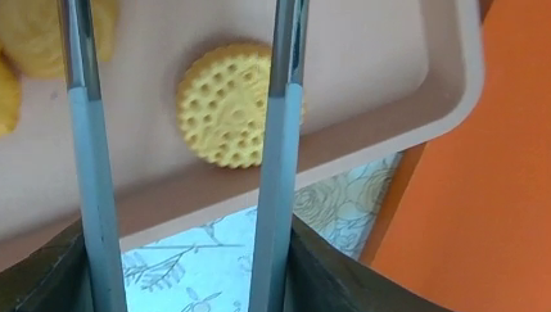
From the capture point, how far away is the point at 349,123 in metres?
0.229

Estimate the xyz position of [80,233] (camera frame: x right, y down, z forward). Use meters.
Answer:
(-0.042, 0.017, 0.116)

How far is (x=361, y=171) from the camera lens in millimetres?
270

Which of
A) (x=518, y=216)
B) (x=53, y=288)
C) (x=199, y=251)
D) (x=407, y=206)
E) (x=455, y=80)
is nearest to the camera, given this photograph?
(x=53, y=288)

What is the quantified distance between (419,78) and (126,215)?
0.129 metres

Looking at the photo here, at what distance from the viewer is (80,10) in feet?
0.331

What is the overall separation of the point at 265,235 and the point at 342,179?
0.509ft

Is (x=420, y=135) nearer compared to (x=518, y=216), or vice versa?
(x=420, y=135)

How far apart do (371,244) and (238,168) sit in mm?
96

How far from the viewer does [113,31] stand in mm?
180

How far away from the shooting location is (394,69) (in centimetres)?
22.8

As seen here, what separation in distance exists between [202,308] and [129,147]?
10.8cm

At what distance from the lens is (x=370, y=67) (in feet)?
0.737

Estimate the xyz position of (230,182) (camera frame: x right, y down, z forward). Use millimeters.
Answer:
(-18, 10, 215)

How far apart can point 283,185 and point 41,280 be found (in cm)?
5.1

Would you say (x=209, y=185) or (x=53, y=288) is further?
(x=209, y=185)

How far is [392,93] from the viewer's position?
23.3 centimetres

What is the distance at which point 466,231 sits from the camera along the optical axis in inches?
11.99

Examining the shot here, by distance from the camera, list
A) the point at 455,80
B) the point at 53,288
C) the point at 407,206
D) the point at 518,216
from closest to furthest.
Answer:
the point at 53,288, the point at 455,80, the point at 407,206, the point at 518,216

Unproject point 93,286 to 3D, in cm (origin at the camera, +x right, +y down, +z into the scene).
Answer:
(-3.8, 2.7, 11.1)

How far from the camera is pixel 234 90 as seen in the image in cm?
19.8

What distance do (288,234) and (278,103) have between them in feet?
0.091

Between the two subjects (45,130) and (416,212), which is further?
(416,212)
